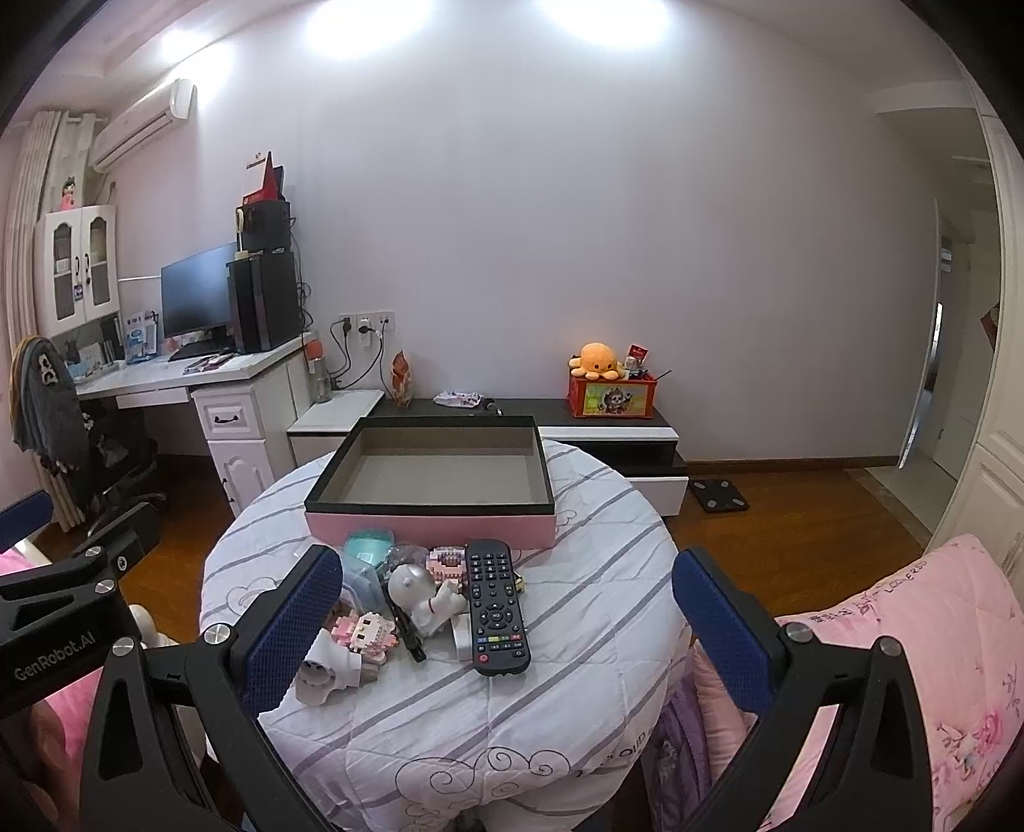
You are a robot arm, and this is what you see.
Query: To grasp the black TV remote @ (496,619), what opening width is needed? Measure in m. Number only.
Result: 0.042
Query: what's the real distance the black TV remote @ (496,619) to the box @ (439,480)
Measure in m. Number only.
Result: 0.270
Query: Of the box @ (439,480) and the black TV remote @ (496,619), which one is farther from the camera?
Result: box
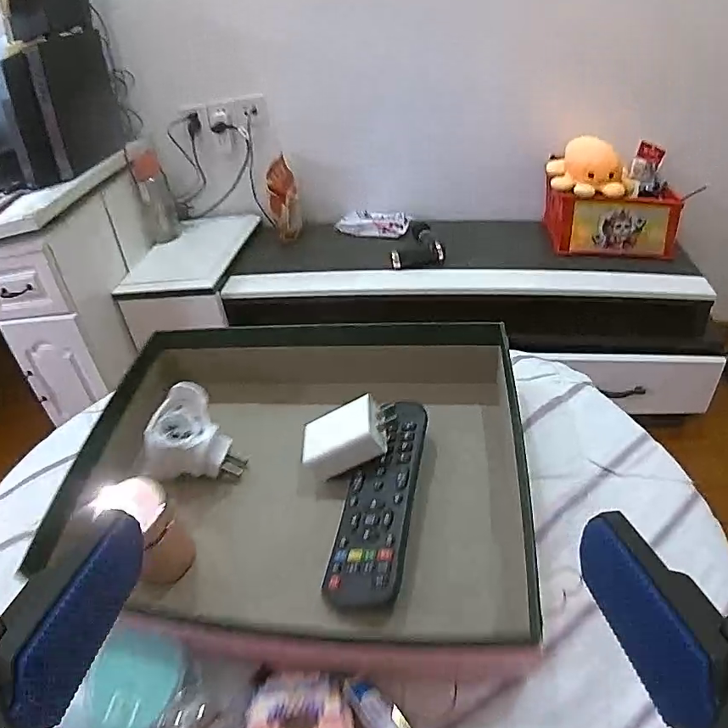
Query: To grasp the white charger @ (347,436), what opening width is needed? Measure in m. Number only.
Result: 0.041
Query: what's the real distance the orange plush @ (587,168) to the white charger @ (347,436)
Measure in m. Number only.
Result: 1.030
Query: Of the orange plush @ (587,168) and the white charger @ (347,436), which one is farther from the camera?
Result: orange plush
